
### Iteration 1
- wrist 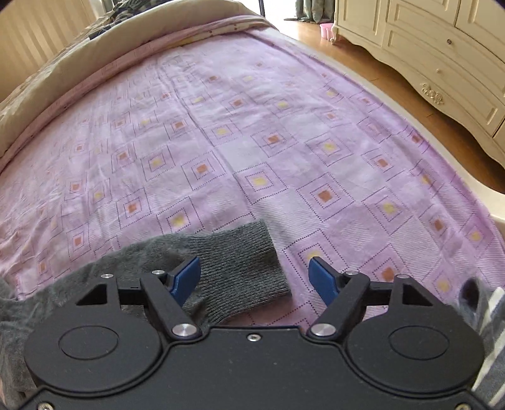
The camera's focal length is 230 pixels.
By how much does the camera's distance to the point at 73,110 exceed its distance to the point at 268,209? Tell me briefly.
The point at 73,110 sits 0.177m further back.
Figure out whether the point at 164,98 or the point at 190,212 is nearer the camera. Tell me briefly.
The point at 190,212, it seems.
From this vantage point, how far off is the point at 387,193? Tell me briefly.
Depth: 0.187m.
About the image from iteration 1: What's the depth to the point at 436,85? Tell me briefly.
0.854m from the camera.

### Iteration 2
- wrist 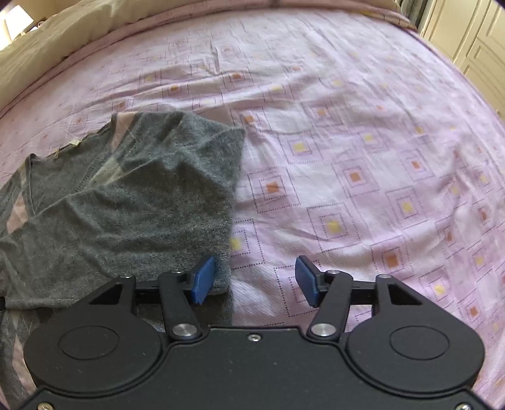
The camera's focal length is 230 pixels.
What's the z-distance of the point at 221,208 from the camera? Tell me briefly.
Estimated at 0.180m.

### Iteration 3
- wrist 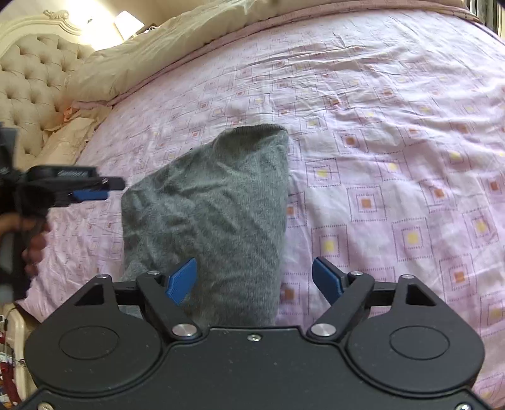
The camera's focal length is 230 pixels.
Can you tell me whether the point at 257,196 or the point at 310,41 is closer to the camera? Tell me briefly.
That's the point at 257,196.
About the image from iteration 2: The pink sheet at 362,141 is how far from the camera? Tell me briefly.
0.224m from the camera.
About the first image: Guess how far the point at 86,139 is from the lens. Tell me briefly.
Maybe 0.291m.
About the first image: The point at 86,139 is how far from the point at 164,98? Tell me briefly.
Roughly 0.144m.
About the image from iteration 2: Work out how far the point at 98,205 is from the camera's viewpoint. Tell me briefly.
It's about 0.191m away.
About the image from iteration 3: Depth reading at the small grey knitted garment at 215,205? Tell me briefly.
The small grey knitted garment at 215,205 sits about 0.230m away.
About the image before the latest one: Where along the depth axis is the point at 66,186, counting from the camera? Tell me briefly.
The point at 66,186 sits about 0.209m away.
